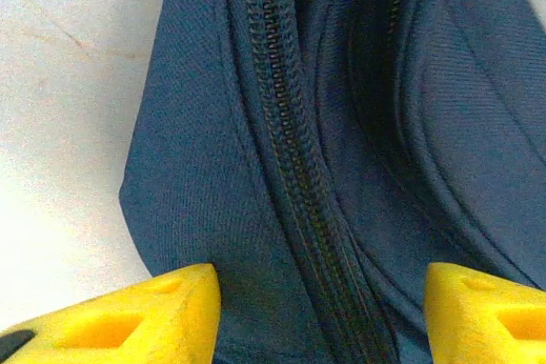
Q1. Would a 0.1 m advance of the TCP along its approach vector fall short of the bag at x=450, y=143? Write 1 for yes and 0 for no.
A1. 0

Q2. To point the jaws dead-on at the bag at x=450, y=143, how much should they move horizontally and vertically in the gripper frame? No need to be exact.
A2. right by 0.05 m, up by 0.00 m

